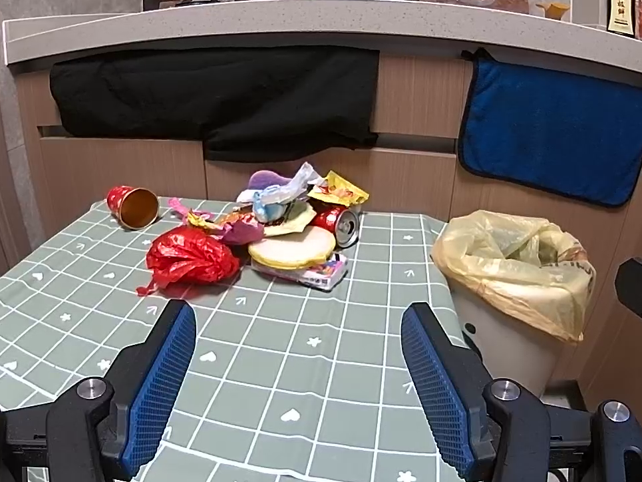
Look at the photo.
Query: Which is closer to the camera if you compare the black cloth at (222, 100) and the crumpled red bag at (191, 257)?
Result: The crumpled red bag
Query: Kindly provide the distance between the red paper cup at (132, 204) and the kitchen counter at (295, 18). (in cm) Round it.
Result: 38 cm
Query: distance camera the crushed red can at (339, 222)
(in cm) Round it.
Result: 55 cm
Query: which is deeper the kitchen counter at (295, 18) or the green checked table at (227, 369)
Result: The kitchen counter
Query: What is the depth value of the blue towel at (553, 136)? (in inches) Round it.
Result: 22 in
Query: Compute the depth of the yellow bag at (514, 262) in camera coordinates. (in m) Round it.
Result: 0.44 m
